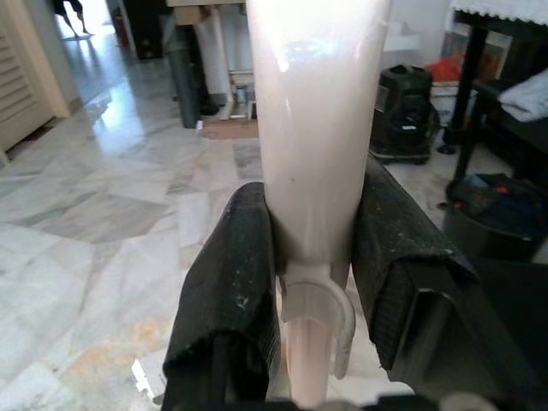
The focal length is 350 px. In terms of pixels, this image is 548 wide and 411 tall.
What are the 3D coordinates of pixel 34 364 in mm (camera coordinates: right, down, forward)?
(-625, 423, 905)

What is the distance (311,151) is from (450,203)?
3.328 ft

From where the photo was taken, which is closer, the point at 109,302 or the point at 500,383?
the point at 500,383

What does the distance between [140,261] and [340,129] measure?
1.24 m

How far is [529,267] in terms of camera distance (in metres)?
0.80

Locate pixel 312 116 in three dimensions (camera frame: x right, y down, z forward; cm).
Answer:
(0.7, -1.5, 6.1)

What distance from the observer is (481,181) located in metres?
1.02

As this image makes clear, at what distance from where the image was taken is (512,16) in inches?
44.42

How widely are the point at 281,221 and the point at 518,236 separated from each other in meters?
0.97

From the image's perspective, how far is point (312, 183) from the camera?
0.07 metres

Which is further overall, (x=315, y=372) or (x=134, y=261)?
(x=134, y=261)

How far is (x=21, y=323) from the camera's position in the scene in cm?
101.1

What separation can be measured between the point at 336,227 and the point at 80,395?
3.322ft

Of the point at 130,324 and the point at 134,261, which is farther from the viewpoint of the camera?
the point at 134,261

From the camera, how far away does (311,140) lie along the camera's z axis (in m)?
0.06

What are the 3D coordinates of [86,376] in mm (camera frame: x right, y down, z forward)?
(-475, 439, 873)

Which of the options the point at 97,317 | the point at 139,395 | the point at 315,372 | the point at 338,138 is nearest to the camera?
the point at 338,138

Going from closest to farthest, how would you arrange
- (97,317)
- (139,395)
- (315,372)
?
(315,372), (139,395), (97,317)

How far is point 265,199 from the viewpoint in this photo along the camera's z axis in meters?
0.08

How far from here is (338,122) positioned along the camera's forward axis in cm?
6.2

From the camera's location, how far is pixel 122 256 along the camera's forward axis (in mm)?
1217

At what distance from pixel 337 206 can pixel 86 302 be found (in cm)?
118.9

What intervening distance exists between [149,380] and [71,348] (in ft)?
0.99
